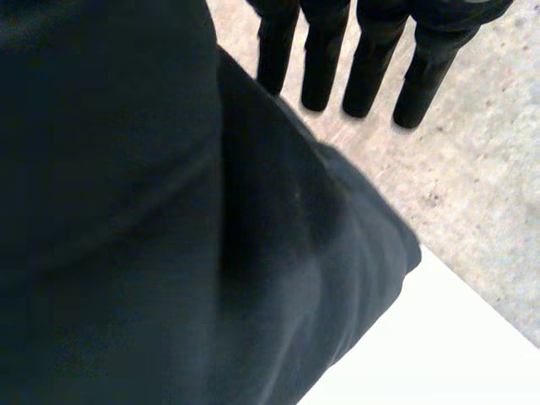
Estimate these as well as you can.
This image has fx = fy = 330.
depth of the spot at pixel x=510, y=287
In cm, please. 54.4 cm.
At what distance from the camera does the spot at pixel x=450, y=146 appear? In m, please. 0.565 m.
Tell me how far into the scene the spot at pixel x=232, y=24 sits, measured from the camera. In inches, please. 28.6 in.
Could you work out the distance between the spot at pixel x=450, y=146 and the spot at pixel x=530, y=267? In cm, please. 23.1 cm.
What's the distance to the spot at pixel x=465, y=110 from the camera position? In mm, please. 551 mm.
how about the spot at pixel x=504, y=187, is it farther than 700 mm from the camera Nope.
